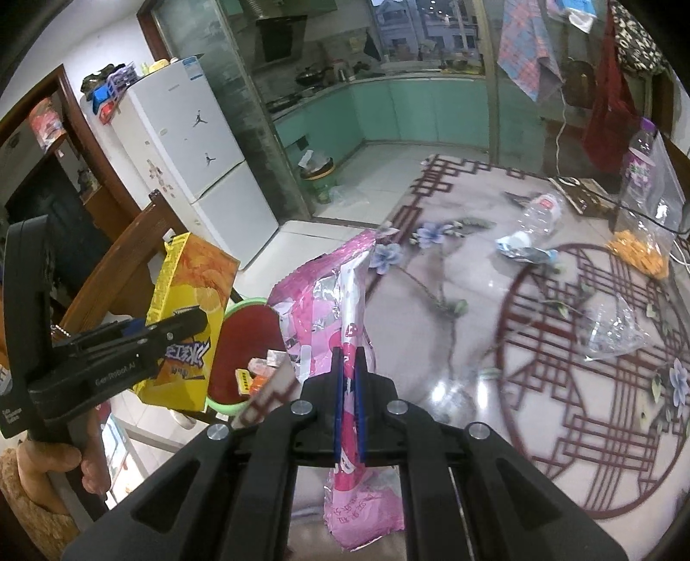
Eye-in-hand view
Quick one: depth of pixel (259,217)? 1.753 m
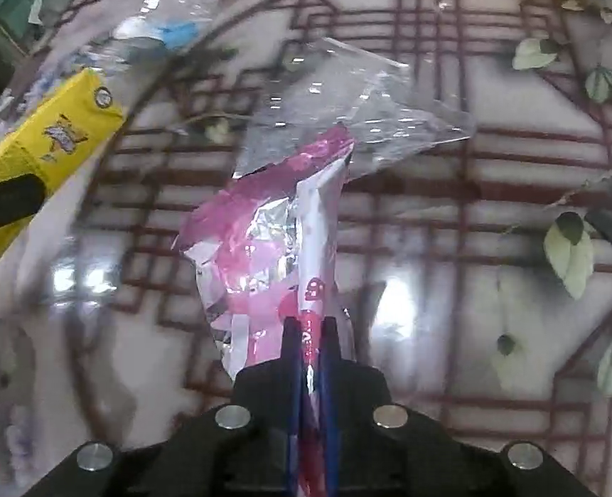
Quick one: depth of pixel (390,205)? 0.215 m
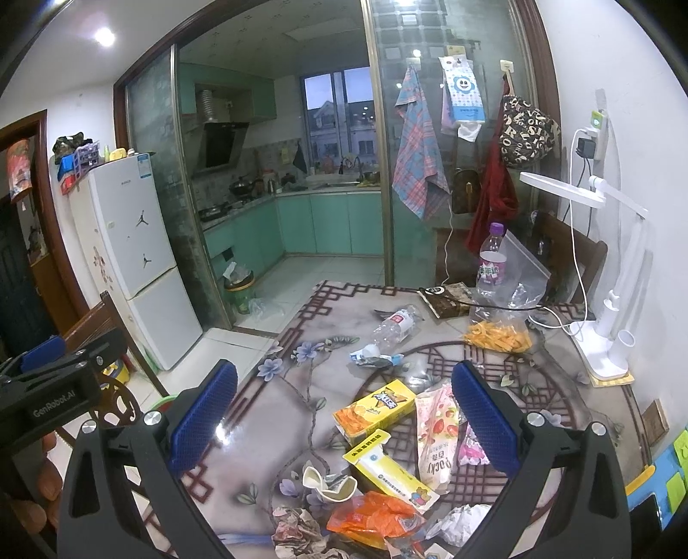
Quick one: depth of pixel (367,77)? 2.370 m
